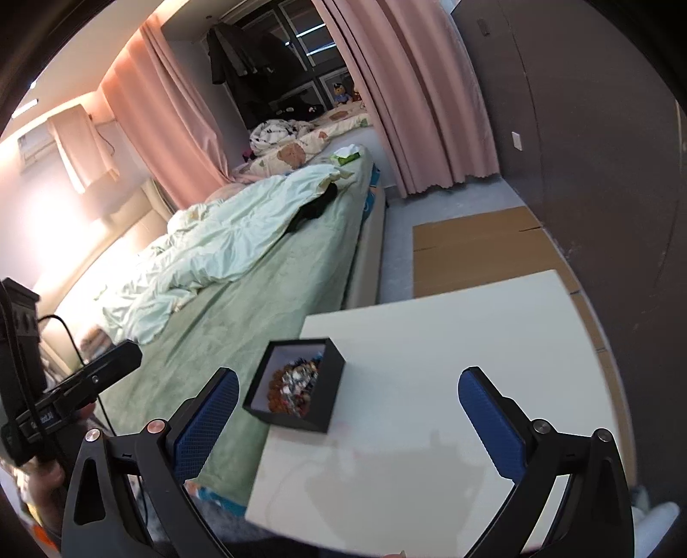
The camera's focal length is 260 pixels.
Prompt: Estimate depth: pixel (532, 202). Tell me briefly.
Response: 1024 mm.

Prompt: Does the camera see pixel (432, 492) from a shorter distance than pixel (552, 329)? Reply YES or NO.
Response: YES.

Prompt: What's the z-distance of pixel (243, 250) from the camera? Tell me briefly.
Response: I'd estimate 798 mm.

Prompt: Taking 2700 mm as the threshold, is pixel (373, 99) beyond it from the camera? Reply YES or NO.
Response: NO.

